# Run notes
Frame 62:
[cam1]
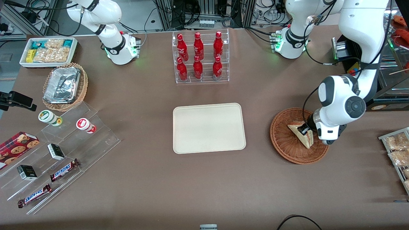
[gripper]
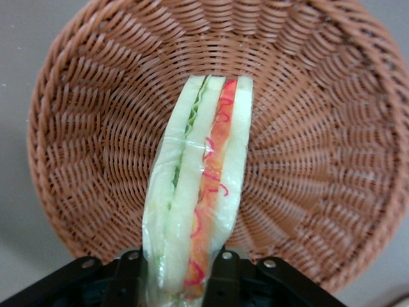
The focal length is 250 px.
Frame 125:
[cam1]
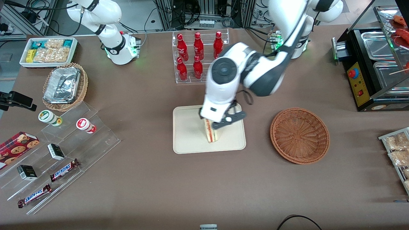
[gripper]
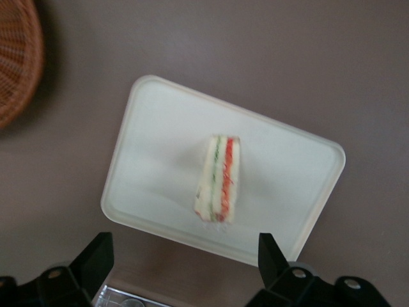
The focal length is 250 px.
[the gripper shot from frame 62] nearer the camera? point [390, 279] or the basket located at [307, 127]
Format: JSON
{"estimate": "basket located at [307, 127]"}
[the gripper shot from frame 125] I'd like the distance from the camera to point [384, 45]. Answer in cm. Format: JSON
{"estimate_cm": 38.4}
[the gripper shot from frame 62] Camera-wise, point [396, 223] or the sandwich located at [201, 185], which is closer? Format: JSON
{"estimate": "sandwich located at [201, 185]"}
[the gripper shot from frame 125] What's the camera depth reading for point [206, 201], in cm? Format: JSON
{"estimate_cm": 36.3}
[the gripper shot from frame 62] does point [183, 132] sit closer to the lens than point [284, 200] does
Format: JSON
{"estimate": true}
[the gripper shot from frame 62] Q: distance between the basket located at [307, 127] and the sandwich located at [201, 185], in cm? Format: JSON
{"estimate_cm": 12.4}
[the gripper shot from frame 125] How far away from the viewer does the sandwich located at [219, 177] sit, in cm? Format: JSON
{"estimate_cm": 37.7}
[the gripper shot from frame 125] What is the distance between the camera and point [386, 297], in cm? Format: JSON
{"estimate_cm": 49.5}
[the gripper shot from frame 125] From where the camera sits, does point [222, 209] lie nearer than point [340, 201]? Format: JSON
{"estimate": true}
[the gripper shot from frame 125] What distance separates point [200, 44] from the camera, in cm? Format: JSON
{"estimate_cm": 38.5}
